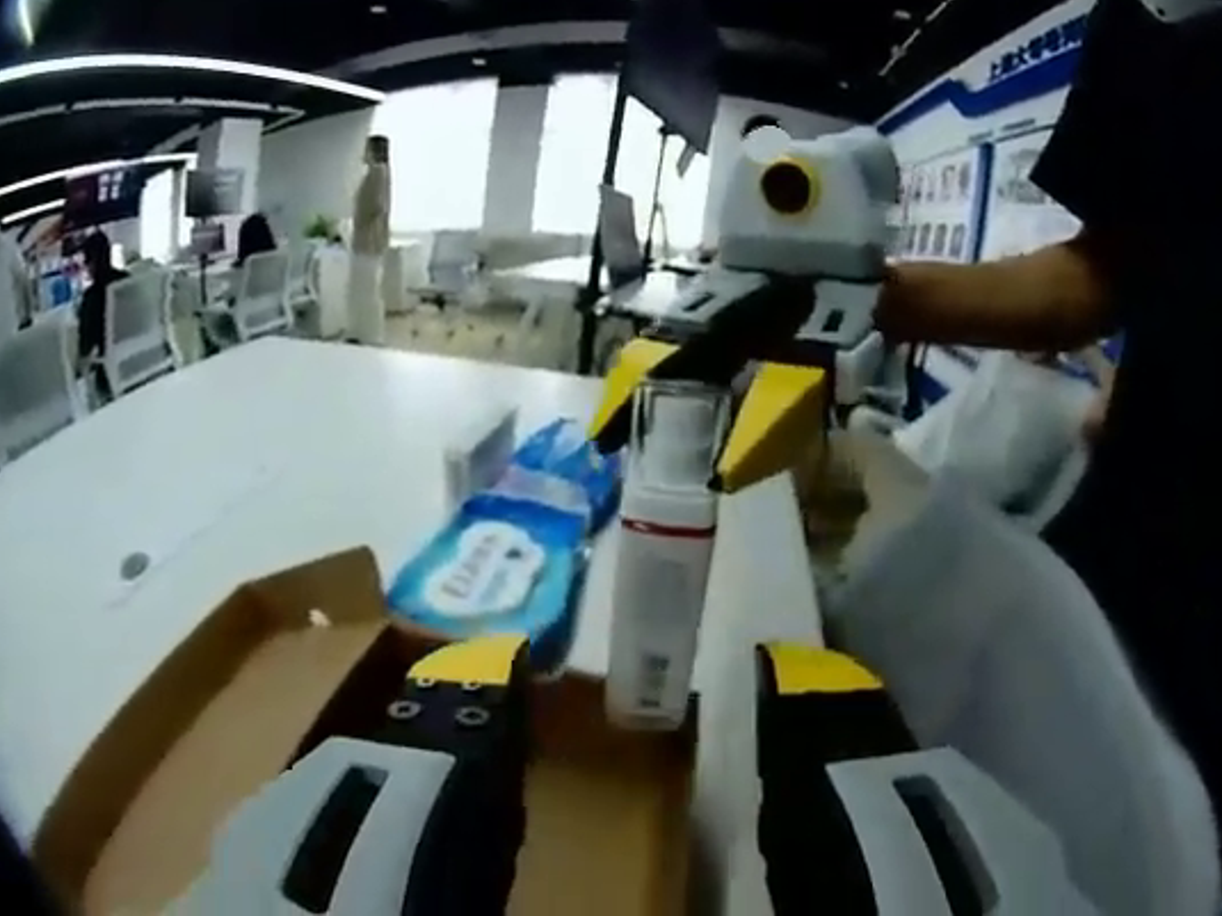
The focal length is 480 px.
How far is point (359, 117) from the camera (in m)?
3.756
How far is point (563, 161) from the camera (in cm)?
402.0
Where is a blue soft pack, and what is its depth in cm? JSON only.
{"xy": [501, 567], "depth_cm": 33.0}
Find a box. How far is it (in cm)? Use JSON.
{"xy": [298, 659], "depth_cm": 19.0}
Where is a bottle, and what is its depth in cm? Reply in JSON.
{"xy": [679, 419], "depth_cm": 13.4}
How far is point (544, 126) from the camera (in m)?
3.896
